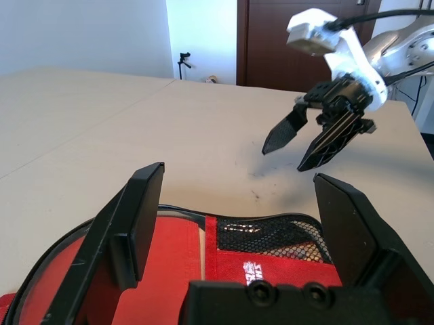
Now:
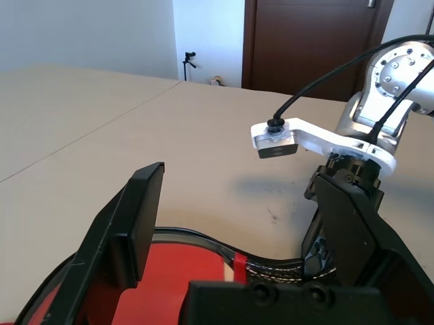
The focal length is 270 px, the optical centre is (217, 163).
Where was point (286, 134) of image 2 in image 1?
moved
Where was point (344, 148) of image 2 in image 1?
moved
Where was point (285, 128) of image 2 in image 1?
moved
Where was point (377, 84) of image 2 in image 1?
moved
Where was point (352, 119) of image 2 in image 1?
moved
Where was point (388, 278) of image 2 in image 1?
on the gripper
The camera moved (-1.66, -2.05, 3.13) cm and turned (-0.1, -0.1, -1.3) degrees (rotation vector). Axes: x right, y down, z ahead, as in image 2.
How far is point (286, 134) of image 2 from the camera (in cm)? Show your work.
In image 1: it moved, so can't triangulate
Depth ≈ 28.7 cm
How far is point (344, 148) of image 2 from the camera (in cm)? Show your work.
In image 1: it moved, so can't triangulate
Depth ≈ 26.5 cm
